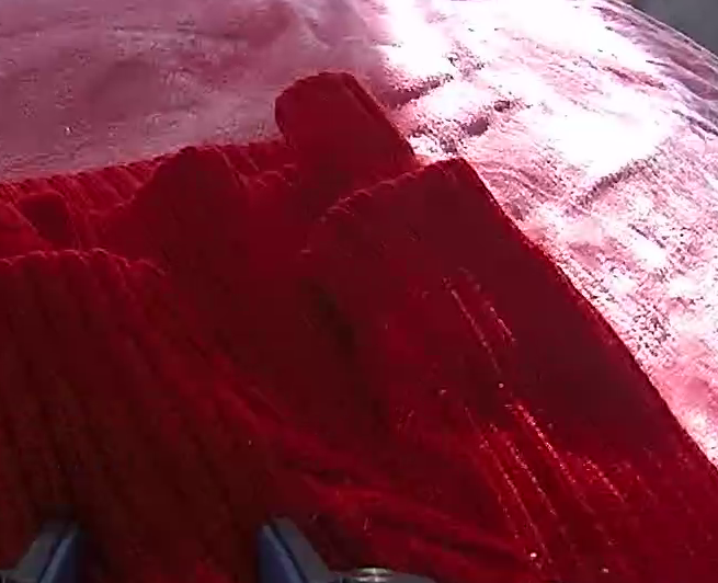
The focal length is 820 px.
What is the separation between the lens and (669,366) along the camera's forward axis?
0.896ft

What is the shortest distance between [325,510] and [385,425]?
0.039 m

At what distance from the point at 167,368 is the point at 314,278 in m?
0.065

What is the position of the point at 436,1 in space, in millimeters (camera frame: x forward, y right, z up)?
(521, 58, 191)

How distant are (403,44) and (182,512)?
33.7 centimetres

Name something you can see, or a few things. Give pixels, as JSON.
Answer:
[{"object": "red ribbed knit garment", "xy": [217, 346]}]

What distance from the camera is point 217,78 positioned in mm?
328

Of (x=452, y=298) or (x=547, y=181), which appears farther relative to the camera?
(x=547, y=181)

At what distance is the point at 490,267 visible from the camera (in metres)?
0.222

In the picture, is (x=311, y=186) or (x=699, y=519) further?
(x=311, y=186)

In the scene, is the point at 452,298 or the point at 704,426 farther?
the point at 704,426

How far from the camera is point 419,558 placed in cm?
14.7

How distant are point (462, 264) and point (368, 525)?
0.091 m

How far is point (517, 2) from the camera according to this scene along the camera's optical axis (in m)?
0.587

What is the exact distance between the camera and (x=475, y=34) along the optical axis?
0.481m

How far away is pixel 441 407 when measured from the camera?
0.612ft

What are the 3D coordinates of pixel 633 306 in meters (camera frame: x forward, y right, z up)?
(0.294, 0.103, -0.004)

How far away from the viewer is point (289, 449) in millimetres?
163
